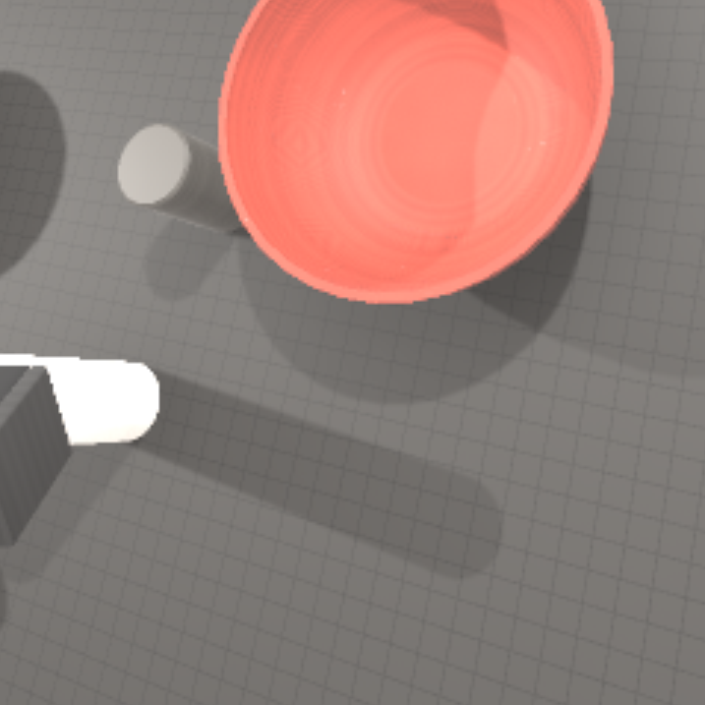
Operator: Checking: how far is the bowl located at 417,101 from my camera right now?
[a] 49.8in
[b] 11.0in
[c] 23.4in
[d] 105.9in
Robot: [b] 11.0in
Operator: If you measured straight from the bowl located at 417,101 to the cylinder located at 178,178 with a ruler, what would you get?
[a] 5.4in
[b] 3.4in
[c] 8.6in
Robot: [b] 3.4in
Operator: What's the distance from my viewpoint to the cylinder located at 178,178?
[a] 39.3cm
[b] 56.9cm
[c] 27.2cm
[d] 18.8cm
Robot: [c] 27.2cm
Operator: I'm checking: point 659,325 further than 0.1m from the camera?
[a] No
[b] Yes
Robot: [b] Yes
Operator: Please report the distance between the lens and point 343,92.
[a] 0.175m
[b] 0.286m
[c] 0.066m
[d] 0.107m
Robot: [b] 0.286m
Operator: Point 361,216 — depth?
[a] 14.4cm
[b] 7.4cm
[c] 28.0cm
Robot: [c] 28.0cm
